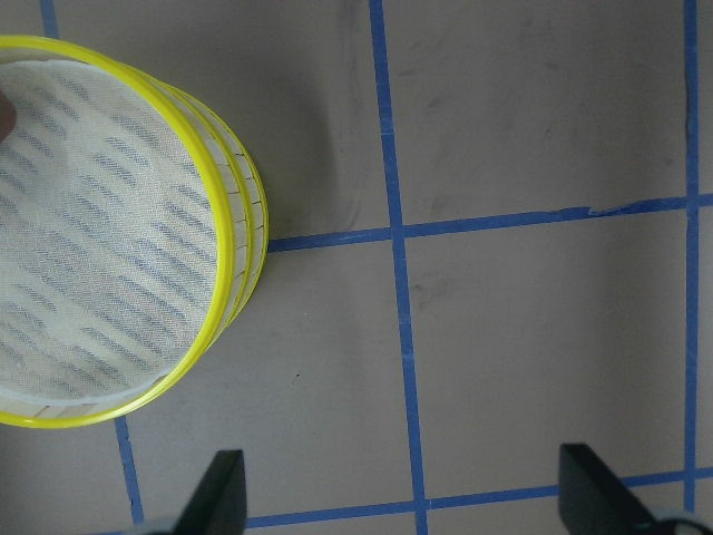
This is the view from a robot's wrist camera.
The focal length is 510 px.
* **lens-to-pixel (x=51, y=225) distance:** 0.316m
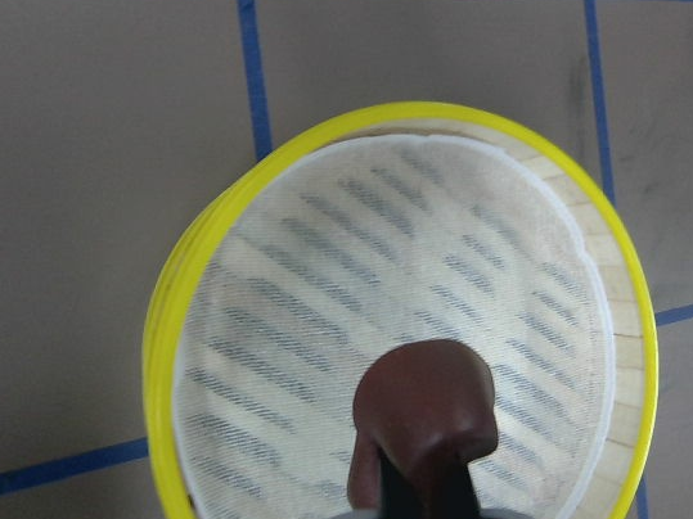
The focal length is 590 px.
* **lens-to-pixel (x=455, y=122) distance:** 0.241m
